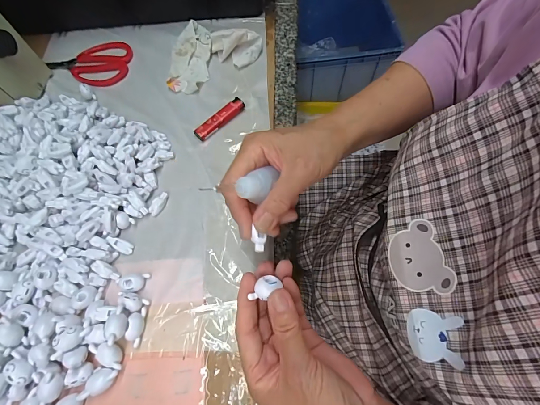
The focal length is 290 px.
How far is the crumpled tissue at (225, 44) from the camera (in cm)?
41.7
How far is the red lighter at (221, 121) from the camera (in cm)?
37.4
